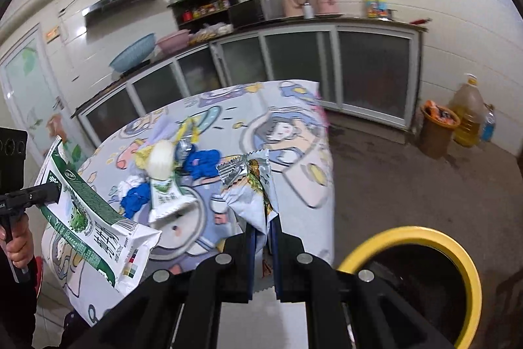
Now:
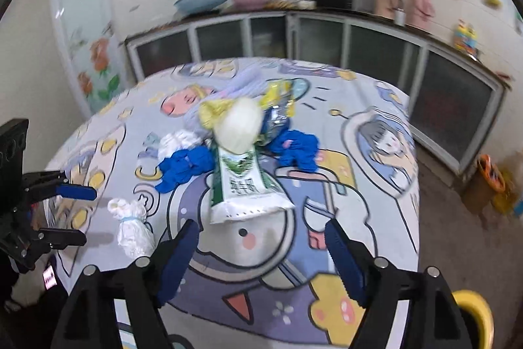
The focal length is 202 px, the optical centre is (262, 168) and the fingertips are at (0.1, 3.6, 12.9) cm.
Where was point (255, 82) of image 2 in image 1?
[168, 126]
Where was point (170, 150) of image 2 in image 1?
[125, 191]
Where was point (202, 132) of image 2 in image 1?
[141, 173]
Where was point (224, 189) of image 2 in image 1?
[154, 203]
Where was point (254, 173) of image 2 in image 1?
[174, 188]
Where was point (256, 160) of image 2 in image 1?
[174, 180]
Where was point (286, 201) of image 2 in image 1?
[191, 198]
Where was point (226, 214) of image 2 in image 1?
[155, 216]
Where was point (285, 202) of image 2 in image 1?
[190, 199]
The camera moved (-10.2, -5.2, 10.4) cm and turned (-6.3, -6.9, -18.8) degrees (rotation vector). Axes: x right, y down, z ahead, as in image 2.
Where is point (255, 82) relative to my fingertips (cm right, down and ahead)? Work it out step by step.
Same point in image 1: (168, 126)
Lens distortion: too large to triangulate
Depth by eye: about 30.8 cm
Right of the camera: about -1.1 cm
Down from the camera: about -13.9 cm
From the fingertips = (right, down, depth) - fingertips = (-1.1, -13.9, 30.8) - (0.1, 3.6, 12.9) = (-1.2, -17.5, 17.9) cm
Would the fingertips close on that exact spot? no
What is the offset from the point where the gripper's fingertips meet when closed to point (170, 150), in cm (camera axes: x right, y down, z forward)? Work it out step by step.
Same point in image 1: (125, 191)
Lens distortion: too large to triangulate
Depth by eye: about 27.4 cm
Right of the camera: about -13.4 cm
Down from the camera: about -2.6 cm
From the fingertips = (right, down, depth) - fingertips = (-13.4, -2.6, 27.4) - (0.1, 3.6, 12.9) = (-13.5, -6.2, 14.5) cm
Would the fingertips close on that exact spot? no
